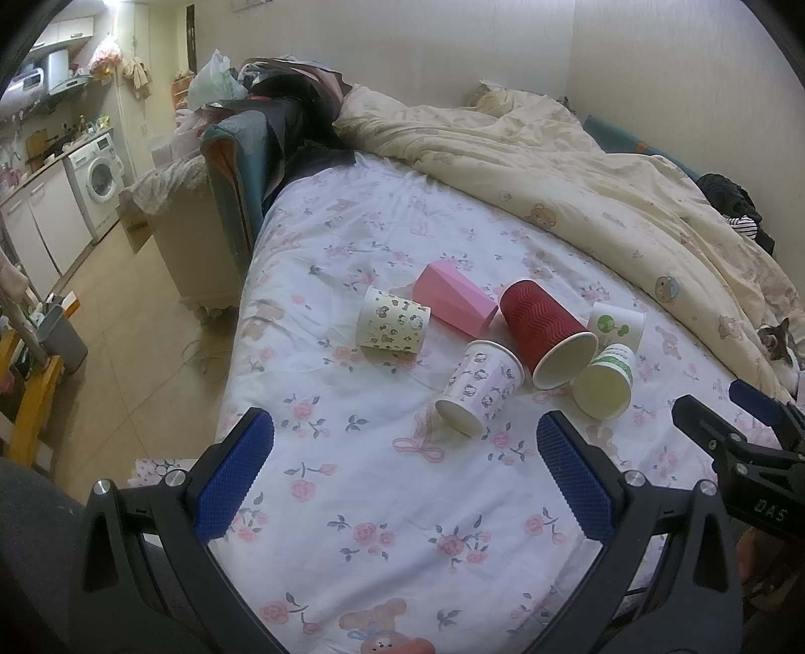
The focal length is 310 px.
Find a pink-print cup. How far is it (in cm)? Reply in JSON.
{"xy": [490, 373], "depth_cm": 26.8}
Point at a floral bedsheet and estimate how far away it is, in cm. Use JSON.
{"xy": [381, 525], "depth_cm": 21.2}
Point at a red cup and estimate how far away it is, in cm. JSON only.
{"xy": [554, 346], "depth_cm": 28.6}
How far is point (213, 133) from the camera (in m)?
0.351
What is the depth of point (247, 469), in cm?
8.6
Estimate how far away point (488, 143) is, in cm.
74.0
